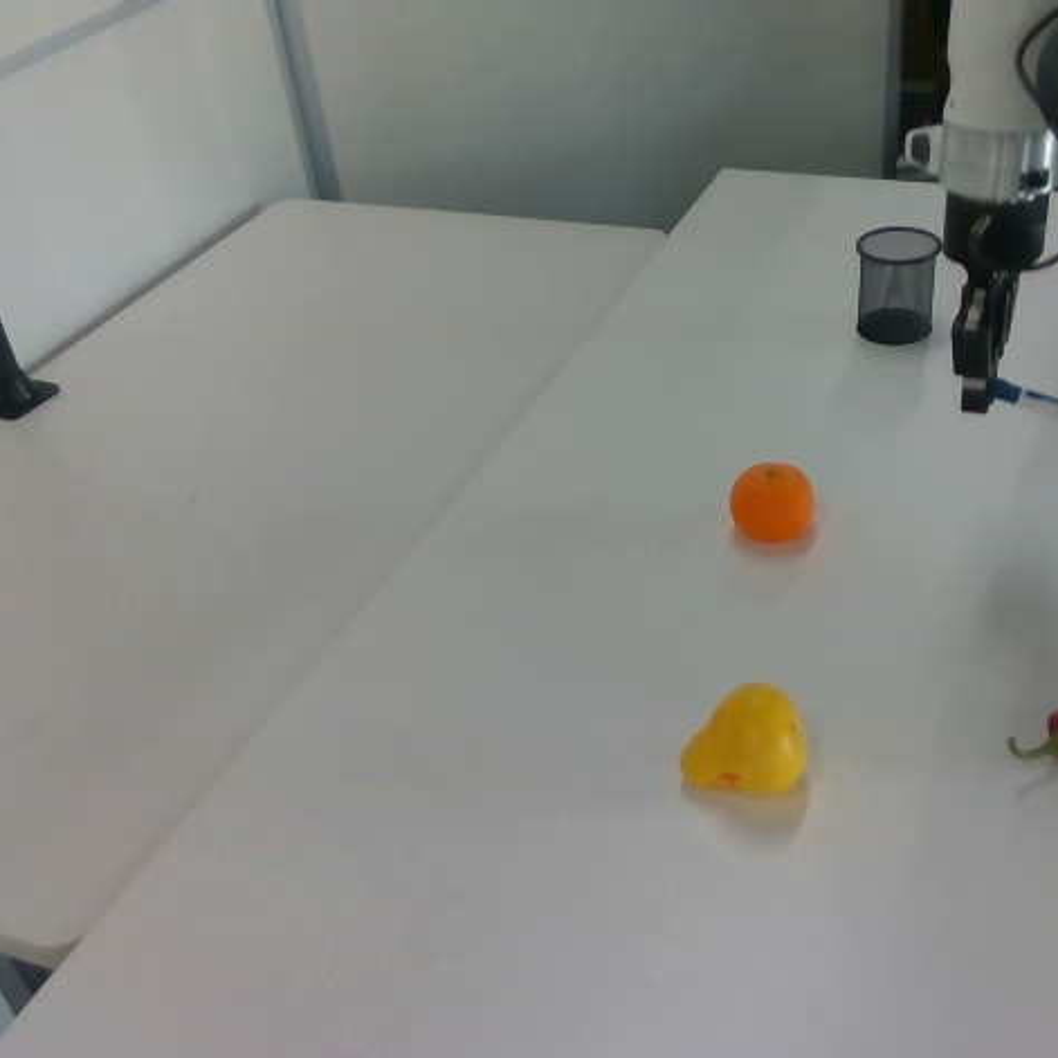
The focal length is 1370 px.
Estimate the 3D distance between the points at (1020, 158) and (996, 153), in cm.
1.8
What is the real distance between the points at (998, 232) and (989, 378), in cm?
12.8
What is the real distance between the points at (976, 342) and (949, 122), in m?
0.16
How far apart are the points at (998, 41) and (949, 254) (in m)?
0.16
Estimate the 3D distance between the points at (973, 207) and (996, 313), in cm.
8.6
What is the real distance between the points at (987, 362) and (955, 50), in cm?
22.8
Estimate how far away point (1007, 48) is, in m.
0.92
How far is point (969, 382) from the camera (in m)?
1.08
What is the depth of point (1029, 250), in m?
1.01
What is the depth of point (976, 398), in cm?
108.7
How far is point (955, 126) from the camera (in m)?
0.97
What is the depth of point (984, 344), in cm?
102.0
